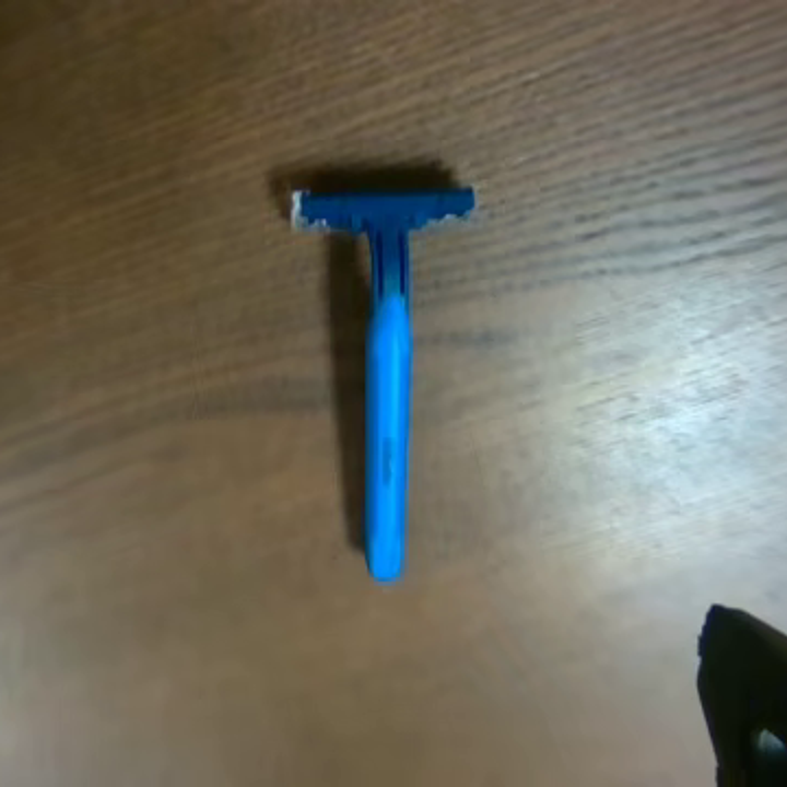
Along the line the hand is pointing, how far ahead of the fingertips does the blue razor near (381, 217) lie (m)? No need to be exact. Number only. 0.10
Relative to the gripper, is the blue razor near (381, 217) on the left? No
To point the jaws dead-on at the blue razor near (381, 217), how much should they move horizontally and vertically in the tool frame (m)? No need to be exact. right by 0.01 and up by 0.04
